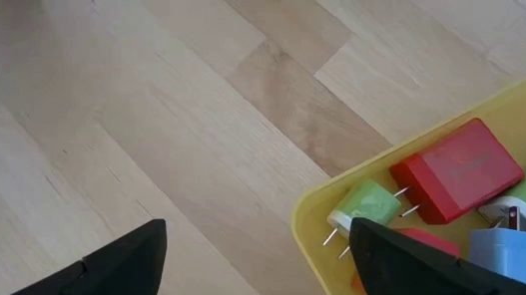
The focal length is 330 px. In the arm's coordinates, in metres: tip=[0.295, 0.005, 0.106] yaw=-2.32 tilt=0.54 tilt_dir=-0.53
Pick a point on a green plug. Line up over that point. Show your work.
Green plug: at (368, 203)
Where the gripper would land: (271, 234)
Error right in the picture ~ 0.059 m
Error up in the picture ~ 0.018 m
Picture right, in the arm's axes = (cos(yaw), sin(yaw)) = (cos(-2.32), sin(-2.32)) = (-0.681, -0.732)
Picture up, in the arm's axes = (-sin(yaw), cos(yaw)) = (0.732, -0.681)
Move = error right * picture right + error up * picture up = 0.059 * (-0.681, -0.732) + 0.018 * (0.732, -0.681) = (-0.027, -0.055) m
Target = tip + move = (0.295, 0.005) + (-0.027, -0.055) = (0.268, -0.050) m
Length of the move = sqrt((-0.027)**2 + (-0.055)**2) = 0.061 m
Lined up before moving (within 0.02 m)? 0.061 >= 0.02, so no
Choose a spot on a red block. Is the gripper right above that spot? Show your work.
Red block: at (458, 169)
Where the gripper would land: (271, 234)
Error right in the picture ~ 0.113 m
Error up in the picture ~ 0.038 m
Picture right, in the arm's axes = (cos(yaw), sin(yaw)) = (cos(-2.32), sin(-2.32)) = (-0.681, -0.732)
Picture up, in the arm's axes = (-sin(yaw), cos(yaw)) = (0.732, -0.681)
Move = error right * picture right + error up * picture up = 0.113 * (-0.681, -0.732) + 0.038 * (0.732, -0.681) = (-0.049, -0.109) m
Target = tip + move = (0.295, 0.005) + (-0.049, -0.109) = (0.246, -0.104) m
Length of the move = sqrt((-0.049)**2 + (-0.109)**2) = 0.120 m
Lined up (within 0.02 m)? 0.120 >= 0.02, so no
